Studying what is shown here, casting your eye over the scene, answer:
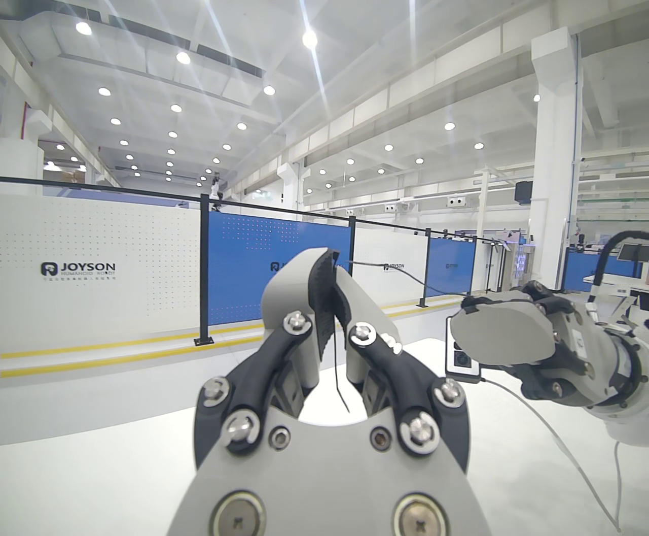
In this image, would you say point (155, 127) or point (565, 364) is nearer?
point (565, 364)

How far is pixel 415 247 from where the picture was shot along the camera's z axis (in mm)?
3248

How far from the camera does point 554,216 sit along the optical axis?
373.0cm

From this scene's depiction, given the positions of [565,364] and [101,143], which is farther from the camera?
[101,143]

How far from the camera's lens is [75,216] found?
144.4cm

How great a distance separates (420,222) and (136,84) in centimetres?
735.7

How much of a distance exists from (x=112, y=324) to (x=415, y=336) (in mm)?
2726

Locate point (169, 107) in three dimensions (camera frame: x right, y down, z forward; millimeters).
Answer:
(-3528, -3524, 5096)

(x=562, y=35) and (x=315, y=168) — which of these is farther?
(x=315, y=168)

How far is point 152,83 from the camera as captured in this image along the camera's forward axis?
4407 millimetres

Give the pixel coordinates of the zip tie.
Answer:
(337,376)

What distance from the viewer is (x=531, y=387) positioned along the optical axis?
0.664 ft

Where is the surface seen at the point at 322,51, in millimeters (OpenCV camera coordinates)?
(-133, -3907, 4192)

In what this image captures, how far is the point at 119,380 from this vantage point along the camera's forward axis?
144.7 cm

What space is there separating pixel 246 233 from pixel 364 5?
163.32 inches

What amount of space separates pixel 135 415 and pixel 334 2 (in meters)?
5.334

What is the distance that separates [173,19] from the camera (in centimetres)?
339.2

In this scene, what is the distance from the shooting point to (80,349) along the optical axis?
157.2 cm
